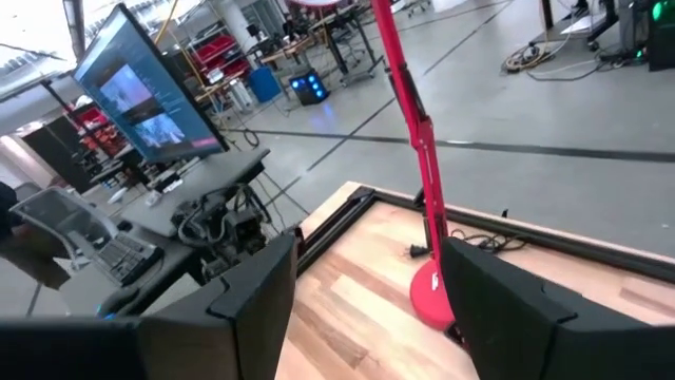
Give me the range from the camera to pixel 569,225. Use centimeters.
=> 164 cm.
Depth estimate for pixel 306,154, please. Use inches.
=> 156 in.
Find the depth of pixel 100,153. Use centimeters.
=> 405 cm.
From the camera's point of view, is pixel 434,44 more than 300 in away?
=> No.
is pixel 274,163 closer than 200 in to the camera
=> Yes.
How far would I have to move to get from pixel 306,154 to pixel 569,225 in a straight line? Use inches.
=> 111 in.
